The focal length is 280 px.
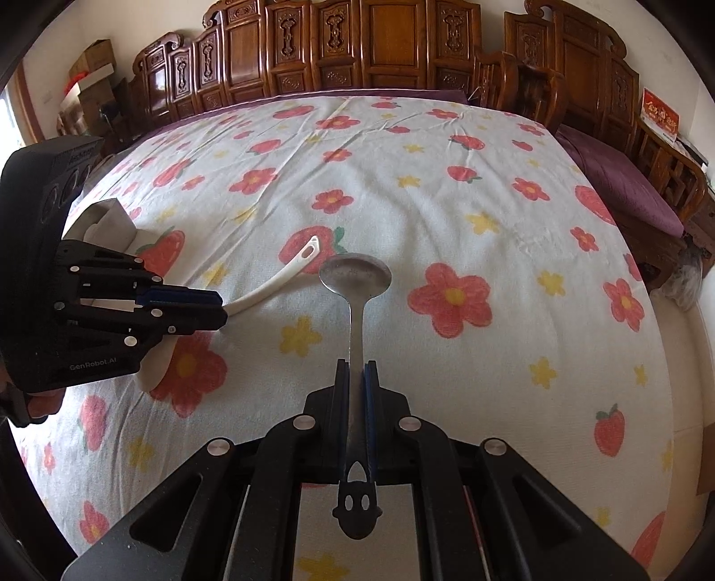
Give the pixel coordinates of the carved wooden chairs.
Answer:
(380,48)

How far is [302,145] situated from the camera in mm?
315

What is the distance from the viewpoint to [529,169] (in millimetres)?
262

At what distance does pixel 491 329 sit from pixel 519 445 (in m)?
0.07

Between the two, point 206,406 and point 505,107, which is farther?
point 505,107

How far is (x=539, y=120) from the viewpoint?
0.49 metres

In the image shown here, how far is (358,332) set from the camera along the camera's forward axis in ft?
0.45

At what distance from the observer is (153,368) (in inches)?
5.24

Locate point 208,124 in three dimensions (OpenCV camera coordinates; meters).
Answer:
(-0.342, -0.410, 0.474)

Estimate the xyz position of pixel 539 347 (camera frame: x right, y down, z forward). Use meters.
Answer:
(0.115, 0.029, 0.143)

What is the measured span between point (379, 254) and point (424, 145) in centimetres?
19.9

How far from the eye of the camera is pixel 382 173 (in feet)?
0.84

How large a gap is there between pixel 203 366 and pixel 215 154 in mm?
352

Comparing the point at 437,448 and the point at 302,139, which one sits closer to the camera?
the point at 437,448

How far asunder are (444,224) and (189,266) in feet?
0.71

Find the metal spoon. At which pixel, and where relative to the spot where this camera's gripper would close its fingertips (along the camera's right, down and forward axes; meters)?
(355,277), offset (-0.002, -0.051, 0.037)

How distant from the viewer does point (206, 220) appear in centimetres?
24.1

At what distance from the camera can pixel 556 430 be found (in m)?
0.11

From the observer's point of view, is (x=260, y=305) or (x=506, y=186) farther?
(x=506, y=186)
